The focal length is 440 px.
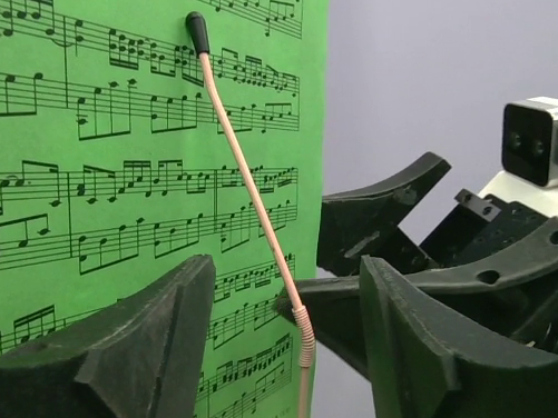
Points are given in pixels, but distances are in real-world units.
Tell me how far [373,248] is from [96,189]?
0.183 m

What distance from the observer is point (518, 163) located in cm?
23.6

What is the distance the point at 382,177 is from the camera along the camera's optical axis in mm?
609

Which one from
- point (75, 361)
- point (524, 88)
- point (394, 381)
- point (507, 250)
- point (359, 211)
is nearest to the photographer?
point (75, 361)

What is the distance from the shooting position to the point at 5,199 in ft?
0.352

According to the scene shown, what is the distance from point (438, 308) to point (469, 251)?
13.1cm

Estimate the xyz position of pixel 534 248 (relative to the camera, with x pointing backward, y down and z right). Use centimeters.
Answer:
(-16.7, 1.6, 10.2)

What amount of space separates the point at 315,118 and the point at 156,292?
122 millimetres

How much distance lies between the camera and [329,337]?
16.8 centimetres

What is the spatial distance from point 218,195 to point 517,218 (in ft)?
0.469

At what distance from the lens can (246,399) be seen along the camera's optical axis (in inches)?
7.32

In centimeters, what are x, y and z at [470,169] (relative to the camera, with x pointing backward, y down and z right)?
(-56.4, -5.3, 25.4)

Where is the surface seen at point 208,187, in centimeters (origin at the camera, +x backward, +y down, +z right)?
(-15.7, -0.8, -2.5)

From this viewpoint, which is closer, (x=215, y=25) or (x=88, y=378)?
(x=88, y=378)

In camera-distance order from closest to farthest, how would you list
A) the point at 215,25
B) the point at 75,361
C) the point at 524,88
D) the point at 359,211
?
1. the point at 75,361
2. the point at 215,25
3. the point at 359,211
4. the point at 524,88

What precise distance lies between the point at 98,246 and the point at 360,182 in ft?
1.724

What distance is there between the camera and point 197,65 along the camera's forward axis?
0.484 feet

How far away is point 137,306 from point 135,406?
22 millimetres

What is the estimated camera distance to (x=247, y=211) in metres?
0.173

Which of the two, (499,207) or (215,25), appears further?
(499,207)

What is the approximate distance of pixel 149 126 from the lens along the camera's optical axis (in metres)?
0.136

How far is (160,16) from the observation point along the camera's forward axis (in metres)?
0.135

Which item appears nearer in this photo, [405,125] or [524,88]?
[524,88]
